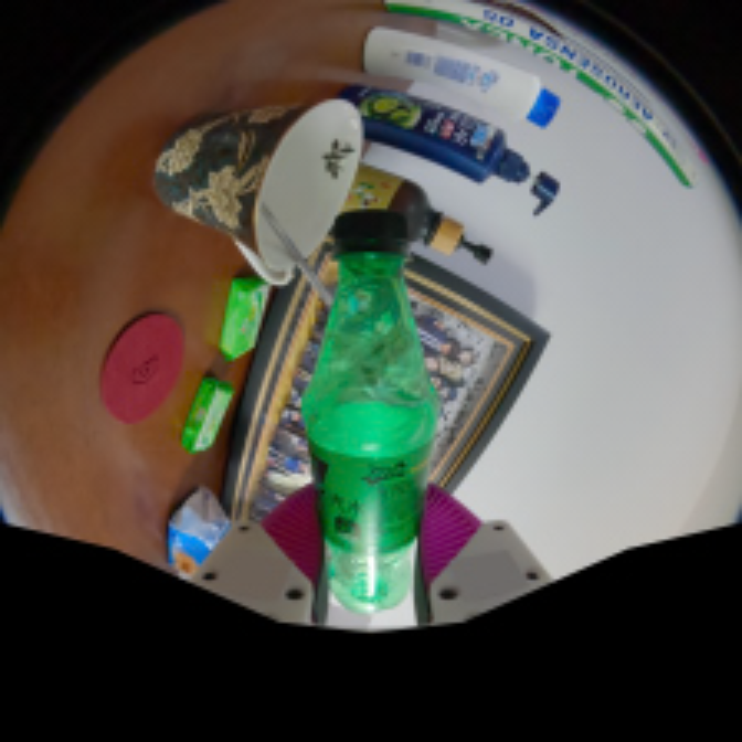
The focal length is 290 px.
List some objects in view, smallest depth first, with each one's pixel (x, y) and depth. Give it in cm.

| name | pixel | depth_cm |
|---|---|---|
| floral mug | [303, 163] | 13.6 |
| red round coaster | [144, 362] | 16.3 |
| brown pump bottle | [372, 190] | 22.1 |
| green small packet | [250, 296] | 25.1 |
| green small packet | [213, 399] | 26.7 |
| blue and white packet | [200, 521] | 28.6 |
| framed group photo | [478, 352] | 38.1 |

